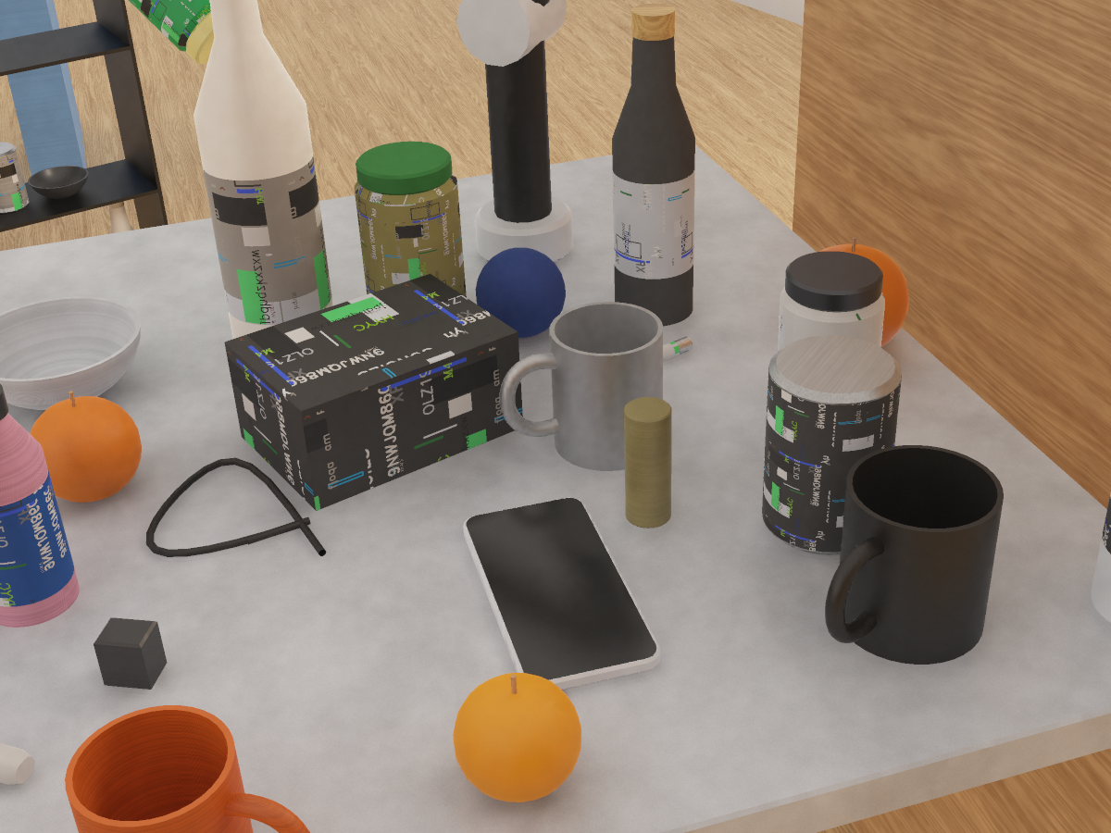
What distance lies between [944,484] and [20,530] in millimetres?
503

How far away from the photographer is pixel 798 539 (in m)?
0.84

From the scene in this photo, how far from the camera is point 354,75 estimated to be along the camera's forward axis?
3999mm

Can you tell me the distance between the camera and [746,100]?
3.71 metres

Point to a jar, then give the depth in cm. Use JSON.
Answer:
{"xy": [182, 24], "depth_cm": 121.0}

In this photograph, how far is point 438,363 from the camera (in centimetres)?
91.2

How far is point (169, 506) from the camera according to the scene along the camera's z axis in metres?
0.91

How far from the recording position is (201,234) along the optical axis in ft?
4.16

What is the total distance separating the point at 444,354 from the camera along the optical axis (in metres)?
0.92

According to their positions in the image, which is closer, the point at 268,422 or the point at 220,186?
the point at 268,422

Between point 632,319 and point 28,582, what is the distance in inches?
15.80

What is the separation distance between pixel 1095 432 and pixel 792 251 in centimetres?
28.1

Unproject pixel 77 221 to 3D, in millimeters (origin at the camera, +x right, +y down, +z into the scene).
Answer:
(-1061, -432, 3218)

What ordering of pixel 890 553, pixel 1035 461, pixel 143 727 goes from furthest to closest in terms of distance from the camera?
pixel 1035 461
pixel 890 553
pixel 143 727

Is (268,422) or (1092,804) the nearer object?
(268,422)

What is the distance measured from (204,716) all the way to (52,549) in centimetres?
22.1

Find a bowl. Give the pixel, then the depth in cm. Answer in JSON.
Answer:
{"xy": [65, 349], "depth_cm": 107.5}

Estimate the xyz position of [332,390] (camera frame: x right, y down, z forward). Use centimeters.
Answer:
(-13.6, -1.6, 88.4)

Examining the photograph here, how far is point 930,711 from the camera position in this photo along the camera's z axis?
0.74m
